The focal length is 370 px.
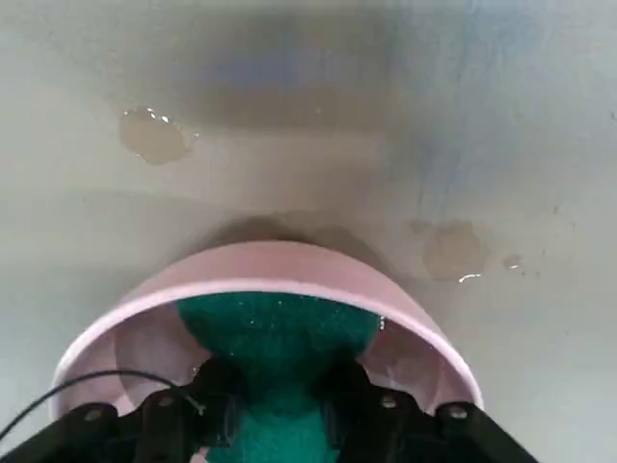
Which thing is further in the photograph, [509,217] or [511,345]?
[511,345]

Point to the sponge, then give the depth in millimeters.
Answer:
(279, 328), 121 millimeters

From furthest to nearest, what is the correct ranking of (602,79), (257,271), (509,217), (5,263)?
1. (5,263)
2. (509,217)
3. (602,79)
4. (257,271)

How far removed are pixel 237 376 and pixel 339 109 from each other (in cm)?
9.3

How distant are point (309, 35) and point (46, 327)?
0.175 metres

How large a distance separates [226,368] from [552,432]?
0.611 feet

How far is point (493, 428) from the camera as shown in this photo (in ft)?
0.293

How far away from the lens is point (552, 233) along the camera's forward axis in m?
0.141

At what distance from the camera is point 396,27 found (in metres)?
0.110

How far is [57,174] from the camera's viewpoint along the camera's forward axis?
0.137 metres

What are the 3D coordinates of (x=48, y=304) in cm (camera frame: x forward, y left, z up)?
(16.9, 12.0, -3.1)

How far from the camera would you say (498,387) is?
7.19 inches

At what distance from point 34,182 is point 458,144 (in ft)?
0.509

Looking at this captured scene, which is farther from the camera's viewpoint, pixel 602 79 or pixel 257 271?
pixel 602 79

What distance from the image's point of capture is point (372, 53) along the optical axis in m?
0.113

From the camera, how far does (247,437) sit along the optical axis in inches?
5.04

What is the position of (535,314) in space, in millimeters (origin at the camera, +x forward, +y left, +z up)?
(160, -97, -34)

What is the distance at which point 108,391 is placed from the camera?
132 millimetres

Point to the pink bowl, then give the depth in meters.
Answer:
(279, 261), 0.099 meters
